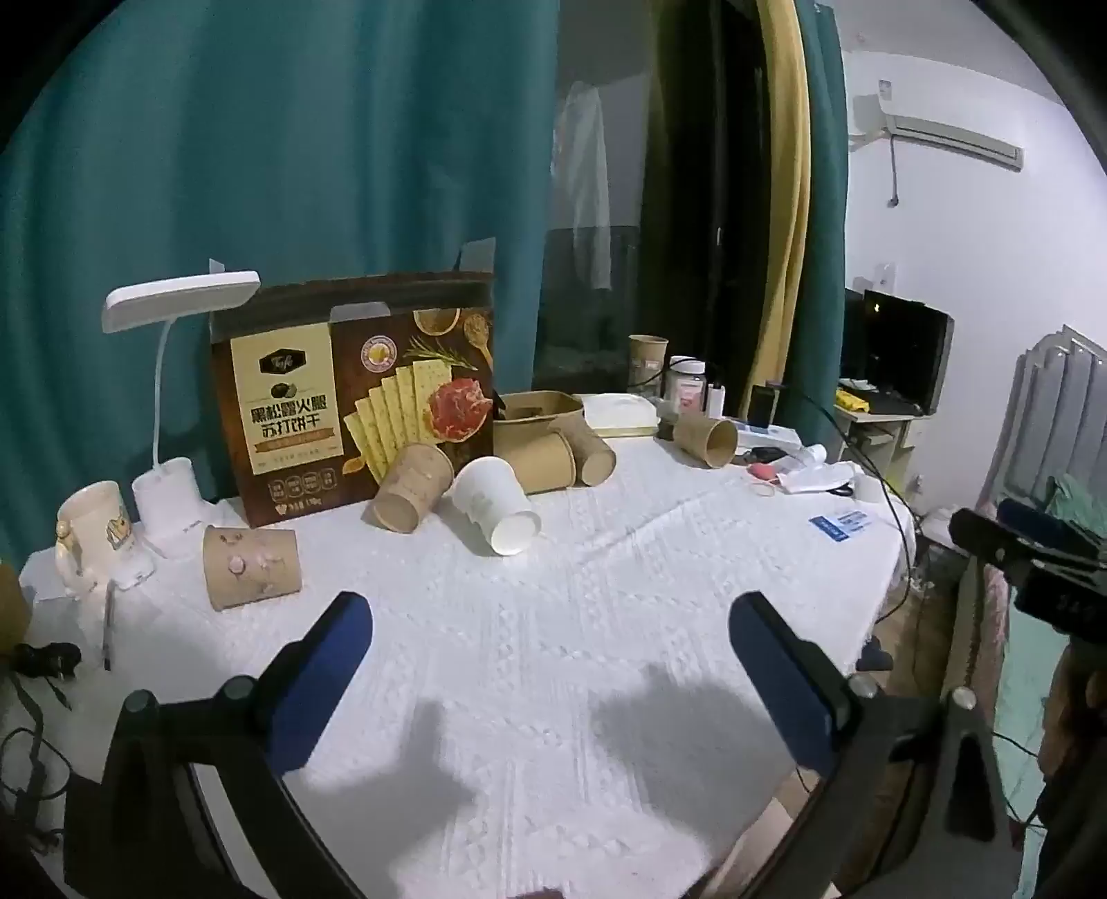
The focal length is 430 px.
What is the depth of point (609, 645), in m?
0.31
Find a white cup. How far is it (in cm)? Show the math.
Position in the image: (490, 494)
Edges: (465, 465), (530, 541)
Span in pixels = √((530 − 465)² + (541 − 465)²) = 100 px
Actual span ≈ 9.9 cm
Distance = focal length × actual span / span in pixels = 430 × 9.9 / 100 = 42.6 cm
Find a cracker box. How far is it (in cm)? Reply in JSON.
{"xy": [332, 375], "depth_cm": 40.2}
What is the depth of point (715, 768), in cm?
20.5
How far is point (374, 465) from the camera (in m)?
0.47
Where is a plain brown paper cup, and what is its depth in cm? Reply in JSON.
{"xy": [416, 478], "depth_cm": 42.4}
